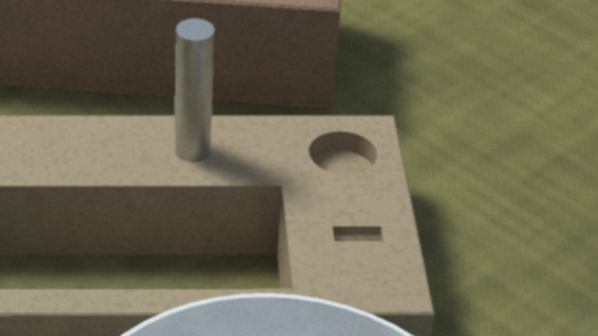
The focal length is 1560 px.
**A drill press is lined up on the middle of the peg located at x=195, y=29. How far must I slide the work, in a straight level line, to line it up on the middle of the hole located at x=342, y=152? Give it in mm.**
43 mm.

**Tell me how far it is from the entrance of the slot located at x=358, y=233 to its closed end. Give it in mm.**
3 mm.

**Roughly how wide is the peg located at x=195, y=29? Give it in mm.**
10 mm.

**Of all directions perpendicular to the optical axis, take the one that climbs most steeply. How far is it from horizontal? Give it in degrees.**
50 degrees.

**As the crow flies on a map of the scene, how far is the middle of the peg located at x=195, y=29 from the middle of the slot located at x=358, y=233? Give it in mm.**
56 mm.

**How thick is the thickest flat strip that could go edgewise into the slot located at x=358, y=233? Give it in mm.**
6 mm.

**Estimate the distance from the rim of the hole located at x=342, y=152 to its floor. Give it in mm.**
7 mm.

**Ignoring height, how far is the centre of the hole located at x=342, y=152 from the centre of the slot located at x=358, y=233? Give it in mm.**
34 mm.

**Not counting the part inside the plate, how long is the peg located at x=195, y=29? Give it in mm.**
42 mm.

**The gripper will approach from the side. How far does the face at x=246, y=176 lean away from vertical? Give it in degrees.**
90 degrees.

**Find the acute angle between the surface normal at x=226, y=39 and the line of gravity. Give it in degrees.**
90 degrees.

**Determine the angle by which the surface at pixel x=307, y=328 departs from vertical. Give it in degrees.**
4 degrees.

